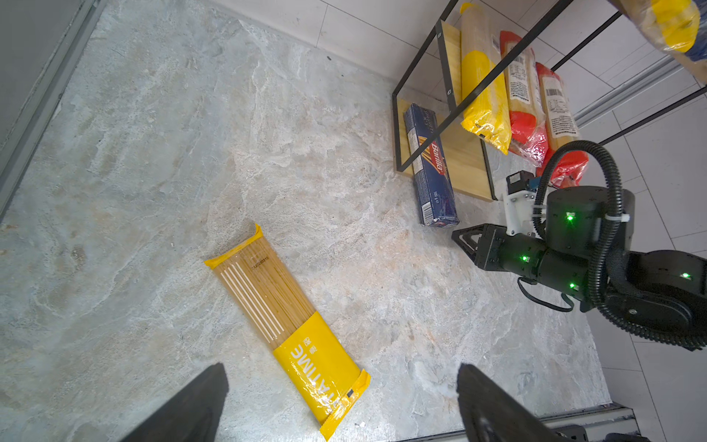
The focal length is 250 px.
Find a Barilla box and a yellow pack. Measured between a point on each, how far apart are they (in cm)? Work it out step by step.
Barilla box: at (435, 194), depth ~ 49.8 cm
Yellow pack: at (327, 378), depth ~ 33.4 cm
Difference in the image plane ~ 32.9 cm
Depth difference = 49.8 - 33.4 = 16.4 cm
Straight-line distance = sqrt(difference in the image plane**2 + depth difference**2) = sqrt(32.9**2 + 16.4**2) = 36.8 cm
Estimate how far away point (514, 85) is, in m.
0.431
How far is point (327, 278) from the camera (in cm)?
40.6
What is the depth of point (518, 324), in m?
0.546
